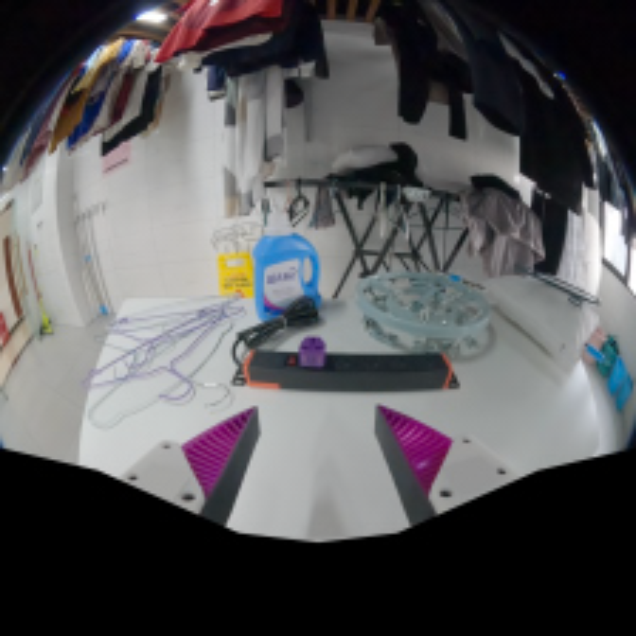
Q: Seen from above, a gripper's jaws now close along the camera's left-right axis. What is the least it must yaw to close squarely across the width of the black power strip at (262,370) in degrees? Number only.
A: 87
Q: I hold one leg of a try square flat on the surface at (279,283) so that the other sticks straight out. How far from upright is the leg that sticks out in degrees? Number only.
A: 88
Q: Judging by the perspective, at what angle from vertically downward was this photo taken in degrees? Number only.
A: 60
